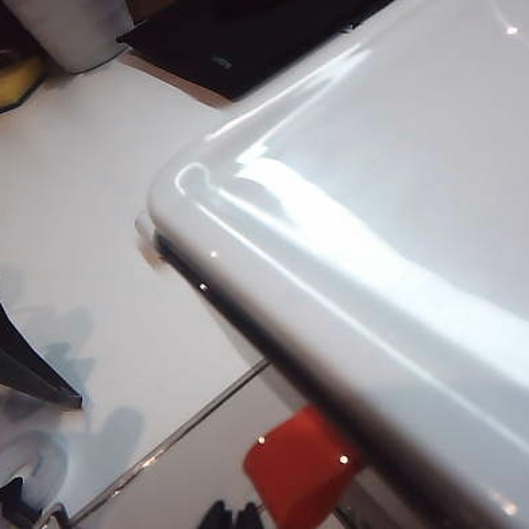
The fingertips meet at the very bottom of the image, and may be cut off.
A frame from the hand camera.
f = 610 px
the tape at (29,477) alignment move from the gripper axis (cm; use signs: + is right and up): -12.5, -15.6
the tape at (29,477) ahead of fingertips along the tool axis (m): 0.146
